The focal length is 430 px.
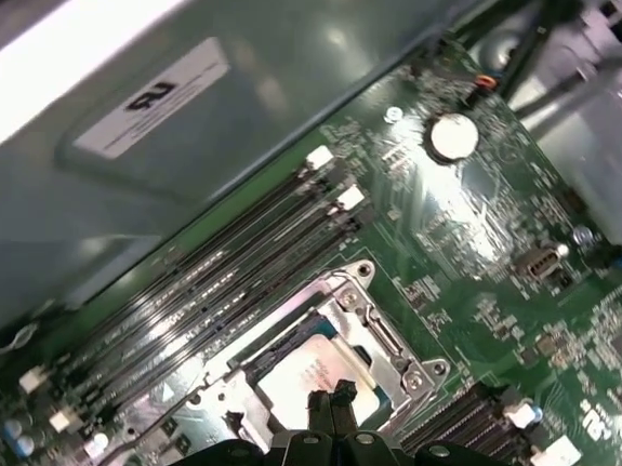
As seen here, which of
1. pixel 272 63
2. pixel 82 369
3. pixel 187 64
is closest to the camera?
pixel 187 64

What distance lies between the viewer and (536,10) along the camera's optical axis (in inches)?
8.20

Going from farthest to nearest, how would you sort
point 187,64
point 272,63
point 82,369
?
point 82,369 > point 272,63 > point 187,64

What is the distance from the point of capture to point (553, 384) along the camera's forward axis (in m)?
0.195

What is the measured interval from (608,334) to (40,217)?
0.745 feet

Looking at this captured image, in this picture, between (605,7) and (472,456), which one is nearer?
(472,456)

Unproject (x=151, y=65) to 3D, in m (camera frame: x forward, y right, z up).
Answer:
(0.068, -0.026, 0.027)

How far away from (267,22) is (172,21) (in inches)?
0.98

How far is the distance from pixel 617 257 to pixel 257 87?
170 mm

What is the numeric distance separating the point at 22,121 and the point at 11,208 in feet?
0.089

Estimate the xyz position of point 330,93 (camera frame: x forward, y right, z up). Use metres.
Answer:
(0.169, 0.008, 0.055)

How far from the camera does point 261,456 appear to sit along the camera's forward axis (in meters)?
0.104

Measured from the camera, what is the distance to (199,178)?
14.9 cm

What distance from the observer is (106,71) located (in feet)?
0.204

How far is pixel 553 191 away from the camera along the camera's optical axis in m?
0.196

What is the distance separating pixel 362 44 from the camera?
0.142 m

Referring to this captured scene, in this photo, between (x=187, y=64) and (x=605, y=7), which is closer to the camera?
(x=187, y=64)

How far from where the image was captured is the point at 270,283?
0.622 ft

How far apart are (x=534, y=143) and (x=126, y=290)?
0.195 m

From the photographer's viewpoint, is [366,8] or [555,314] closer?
[366,8]

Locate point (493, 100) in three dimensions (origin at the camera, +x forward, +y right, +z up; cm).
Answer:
(19.5, 8.3, 6.0)

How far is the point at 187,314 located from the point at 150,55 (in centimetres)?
14.1

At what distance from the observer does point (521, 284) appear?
0.639 ft
